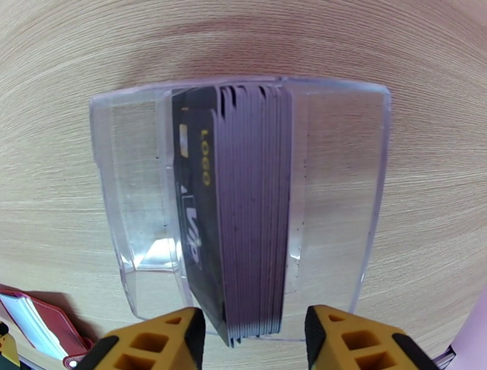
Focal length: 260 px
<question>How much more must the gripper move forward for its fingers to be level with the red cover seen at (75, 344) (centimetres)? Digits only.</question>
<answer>1.9</answer>
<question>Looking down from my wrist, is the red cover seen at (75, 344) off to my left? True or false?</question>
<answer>true</answer>
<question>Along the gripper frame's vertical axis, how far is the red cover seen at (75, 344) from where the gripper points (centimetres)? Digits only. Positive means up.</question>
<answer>-12.4</answer>
